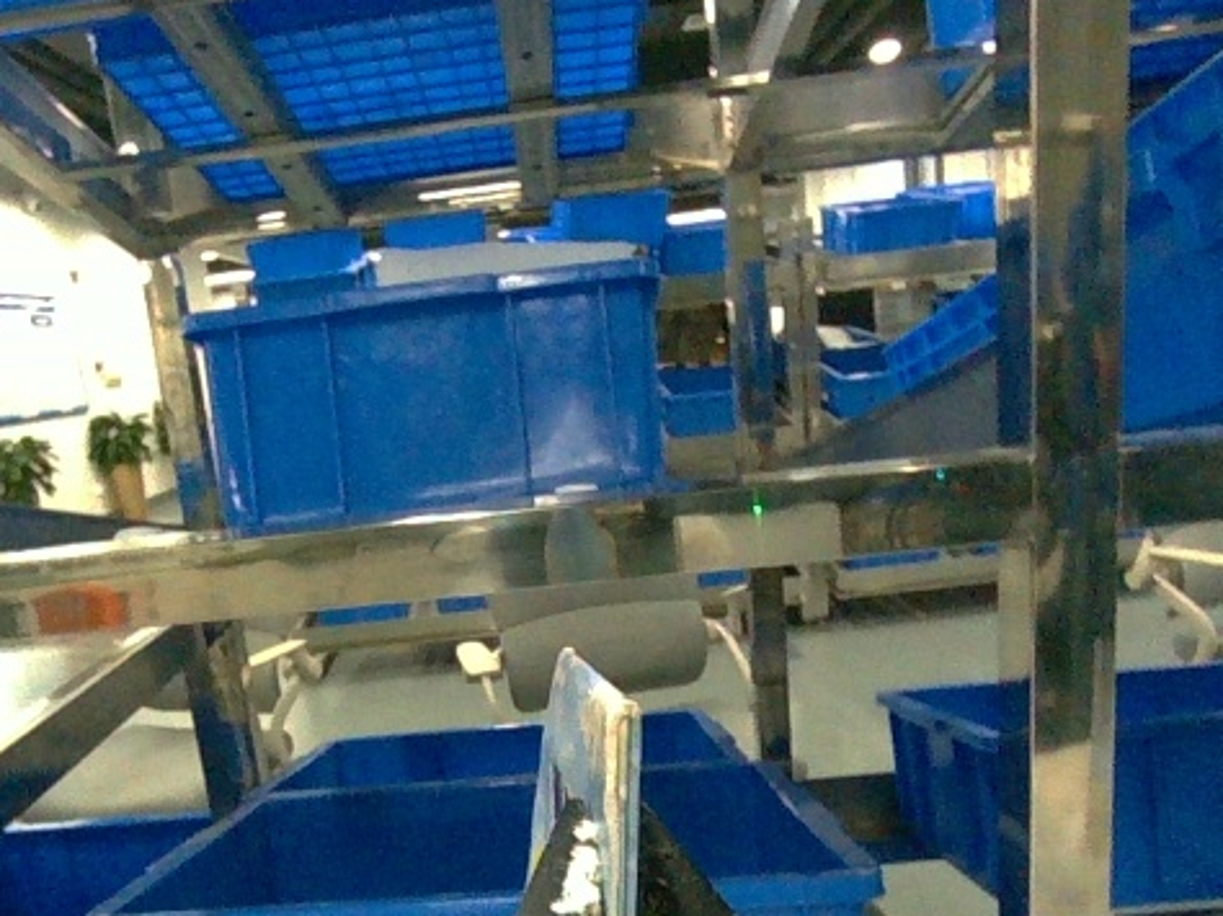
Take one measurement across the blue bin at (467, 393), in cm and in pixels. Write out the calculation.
Actual size ≈ 32.1 cm
Edges: (215, 423), (653, 372)
Size in pixels = √((653 − 215)² + (423 − 372)²) = 441 px
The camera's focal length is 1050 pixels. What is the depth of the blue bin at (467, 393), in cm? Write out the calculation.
Depth = focal length × actual size / size in pixels = 1050 × 32.1 / 441 = 76.4 cm
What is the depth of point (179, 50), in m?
0.779
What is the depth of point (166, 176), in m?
1.062
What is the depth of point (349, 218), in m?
1.141
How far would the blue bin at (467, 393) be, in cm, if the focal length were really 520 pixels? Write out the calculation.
Depth = focal length × actual size / size in pixels = 520 × 32.1 / 441 = 37.9 cm
